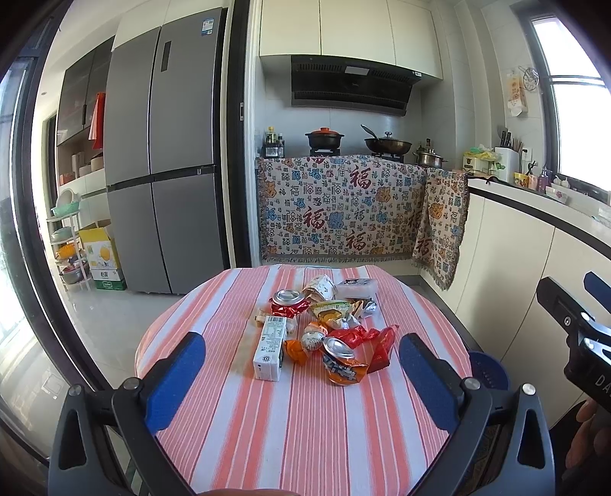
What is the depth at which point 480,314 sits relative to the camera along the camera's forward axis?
84.7cm

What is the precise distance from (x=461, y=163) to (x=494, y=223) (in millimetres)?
726

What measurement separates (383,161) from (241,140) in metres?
0.756

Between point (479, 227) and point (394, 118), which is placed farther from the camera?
point (394, 118)

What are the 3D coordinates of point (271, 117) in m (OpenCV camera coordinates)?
(-0.223, -1.099, 1.496)

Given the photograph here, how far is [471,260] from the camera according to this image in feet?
3.019

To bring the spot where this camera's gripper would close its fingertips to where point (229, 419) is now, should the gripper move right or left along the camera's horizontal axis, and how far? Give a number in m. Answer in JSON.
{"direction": "left", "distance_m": 0.104}

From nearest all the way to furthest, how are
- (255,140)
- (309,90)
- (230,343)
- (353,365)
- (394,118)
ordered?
(353,365) → (230,343) → (255,140) → (309,90) → (394,118)

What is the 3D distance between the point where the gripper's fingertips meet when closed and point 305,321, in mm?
373

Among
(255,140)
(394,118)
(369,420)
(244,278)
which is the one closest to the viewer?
(369,420)

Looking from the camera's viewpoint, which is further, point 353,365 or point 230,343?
point 230,343

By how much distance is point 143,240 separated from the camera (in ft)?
3.951

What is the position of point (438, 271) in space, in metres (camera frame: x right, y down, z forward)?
(0.785, 0.040, 1.184)

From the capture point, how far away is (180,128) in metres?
0.971

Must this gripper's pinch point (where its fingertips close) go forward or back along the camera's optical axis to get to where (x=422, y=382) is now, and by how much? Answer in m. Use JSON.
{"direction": "back", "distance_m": 0.050}

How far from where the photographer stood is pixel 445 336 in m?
0.418

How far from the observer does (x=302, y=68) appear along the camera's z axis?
1.156 meters

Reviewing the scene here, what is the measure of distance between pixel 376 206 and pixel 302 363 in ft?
3.499

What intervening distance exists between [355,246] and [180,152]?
1117 mm

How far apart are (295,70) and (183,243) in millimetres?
1349

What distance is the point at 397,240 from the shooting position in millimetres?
1325

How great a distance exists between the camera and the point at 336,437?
0.253 metres

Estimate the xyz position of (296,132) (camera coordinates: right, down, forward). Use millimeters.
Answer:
(-40, -987, 1556)

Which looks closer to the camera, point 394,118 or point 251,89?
point 251,89

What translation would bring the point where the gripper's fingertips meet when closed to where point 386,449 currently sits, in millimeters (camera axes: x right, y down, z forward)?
(115, 215, 97)

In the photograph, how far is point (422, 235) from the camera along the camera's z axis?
1.243 metres

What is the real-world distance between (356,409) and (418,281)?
1.379m
